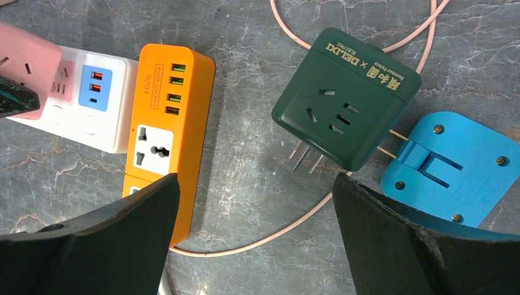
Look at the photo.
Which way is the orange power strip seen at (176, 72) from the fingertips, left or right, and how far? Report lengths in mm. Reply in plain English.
Roughly 58 millimetres left for the orange power strip seen at (176, 72).
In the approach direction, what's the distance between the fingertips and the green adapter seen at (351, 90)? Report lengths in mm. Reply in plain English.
23 millimetres more.
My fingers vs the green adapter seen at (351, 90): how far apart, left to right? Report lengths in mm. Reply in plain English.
Close to 47 millimetres right.
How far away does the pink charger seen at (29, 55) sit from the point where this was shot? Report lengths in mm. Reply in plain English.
The pink charger seen at (29, 55) sits about 181 millimetres away.
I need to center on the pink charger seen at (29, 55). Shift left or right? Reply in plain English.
Left!
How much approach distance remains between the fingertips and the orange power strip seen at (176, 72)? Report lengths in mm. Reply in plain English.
About 82 millimetres, forward only.
